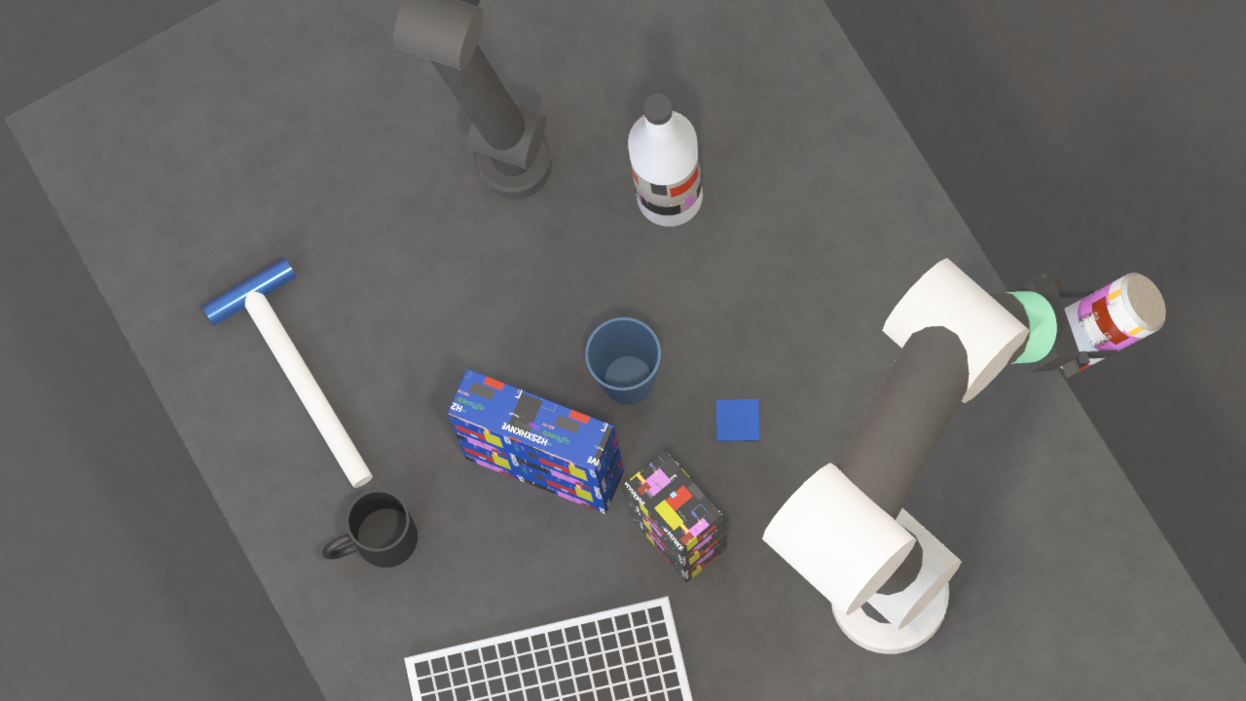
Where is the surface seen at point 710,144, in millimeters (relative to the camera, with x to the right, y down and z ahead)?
(101, -238, 4071)

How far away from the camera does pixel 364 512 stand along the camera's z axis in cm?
394.8

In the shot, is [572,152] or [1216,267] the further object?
[1216,267]

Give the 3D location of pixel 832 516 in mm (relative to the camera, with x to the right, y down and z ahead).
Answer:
(198, 156, 3318)

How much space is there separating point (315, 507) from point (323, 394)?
129mm

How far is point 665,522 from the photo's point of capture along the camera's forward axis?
3.78 meters

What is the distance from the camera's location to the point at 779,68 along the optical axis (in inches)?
161.07

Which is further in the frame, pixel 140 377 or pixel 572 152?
pixel 140 377

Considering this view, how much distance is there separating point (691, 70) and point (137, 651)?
3.852 feet

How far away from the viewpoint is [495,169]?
13.254 ft

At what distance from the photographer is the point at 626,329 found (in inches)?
154.74

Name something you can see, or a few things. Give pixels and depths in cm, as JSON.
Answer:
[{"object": "bottle", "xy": [665, 164], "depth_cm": 385.4}, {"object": "box", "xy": [536, 441], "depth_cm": 377.5}]

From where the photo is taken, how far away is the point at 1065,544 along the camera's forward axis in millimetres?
3920

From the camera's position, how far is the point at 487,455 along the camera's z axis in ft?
12.84

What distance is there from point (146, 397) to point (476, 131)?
1003mm

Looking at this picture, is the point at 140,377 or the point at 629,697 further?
the point at 140,377

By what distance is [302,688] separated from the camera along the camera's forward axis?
4644mm

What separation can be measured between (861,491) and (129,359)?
1.69 m
